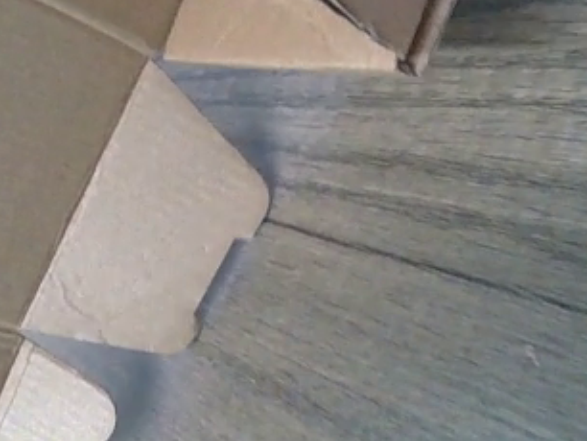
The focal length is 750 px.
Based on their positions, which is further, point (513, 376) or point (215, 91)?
point (215, 91)

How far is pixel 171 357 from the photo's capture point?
0.223 meters

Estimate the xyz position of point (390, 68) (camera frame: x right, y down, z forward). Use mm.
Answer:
(17, -27, 140)

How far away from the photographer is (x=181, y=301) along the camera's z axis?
208 mm

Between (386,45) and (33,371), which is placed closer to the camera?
(386,45)

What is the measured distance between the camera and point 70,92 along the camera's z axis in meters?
0.183

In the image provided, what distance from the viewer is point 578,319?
14.2cm

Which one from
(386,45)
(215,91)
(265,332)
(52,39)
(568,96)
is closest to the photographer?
(386,45)

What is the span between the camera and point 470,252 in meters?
0.161

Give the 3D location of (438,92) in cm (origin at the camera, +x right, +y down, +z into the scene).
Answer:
(3.2, -2.9, 17.9)

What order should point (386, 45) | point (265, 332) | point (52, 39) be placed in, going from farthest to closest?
point (265, 332)
point (52, 39)
point (386, 45)

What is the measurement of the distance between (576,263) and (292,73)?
0.334 ft

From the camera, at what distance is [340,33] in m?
0.159

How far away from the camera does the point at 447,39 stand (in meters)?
0.181

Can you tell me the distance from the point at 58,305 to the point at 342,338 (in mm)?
77

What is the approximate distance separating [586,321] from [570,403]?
15 mm

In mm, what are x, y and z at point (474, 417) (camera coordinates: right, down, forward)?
(35, 39, 150)

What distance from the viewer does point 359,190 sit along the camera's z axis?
0.614 ft

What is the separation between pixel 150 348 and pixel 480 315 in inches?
3.89

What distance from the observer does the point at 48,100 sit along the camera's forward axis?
0.593ft

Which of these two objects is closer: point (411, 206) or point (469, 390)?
point (469, 390)

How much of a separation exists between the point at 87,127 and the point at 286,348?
0.076 metres

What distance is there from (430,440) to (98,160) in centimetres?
10.5
